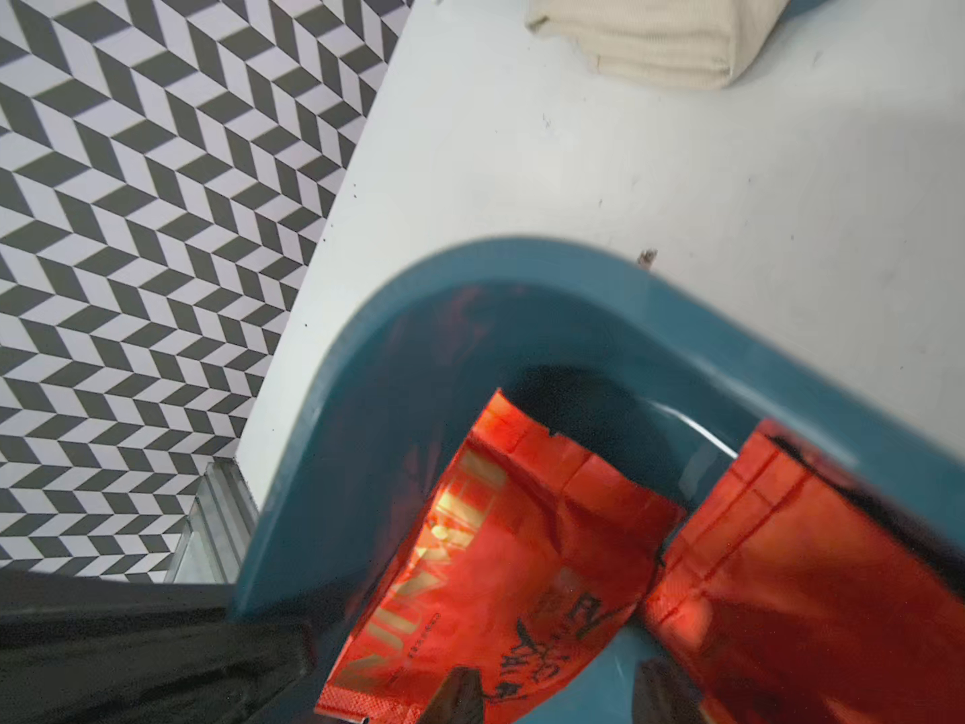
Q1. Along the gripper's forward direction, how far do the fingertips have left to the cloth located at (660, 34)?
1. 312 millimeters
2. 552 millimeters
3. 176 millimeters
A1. 3.

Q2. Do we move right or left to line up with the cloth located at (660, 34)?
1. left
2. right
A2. 2.

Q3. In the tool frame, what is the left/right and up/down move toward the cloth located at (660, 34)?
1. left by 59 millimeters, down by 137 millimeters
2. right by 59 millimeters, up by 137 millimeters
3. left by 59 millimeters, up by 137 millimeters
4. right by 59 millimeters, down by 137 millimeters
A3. 2.

